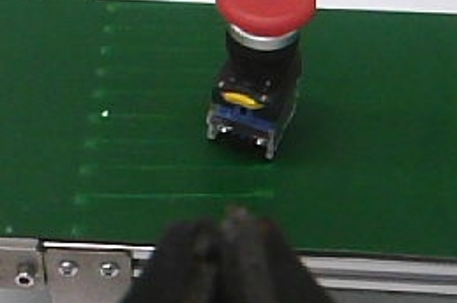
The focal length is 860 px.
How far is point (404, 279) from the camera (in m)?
0.336
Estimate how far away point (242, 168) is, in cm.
35.8
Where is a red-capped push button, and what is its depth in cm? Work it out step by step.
Position in the image: (265, 0)
Endpoints: (216, 0), (314, 0)
Span in the image = 314 - 216 = 98 px
Real span ~ 3.7 cm
Distance = focal length * real span / span in the image = 860 * 3.7 / 98 = 32.5 cm
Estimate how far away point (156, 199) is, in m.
0.345
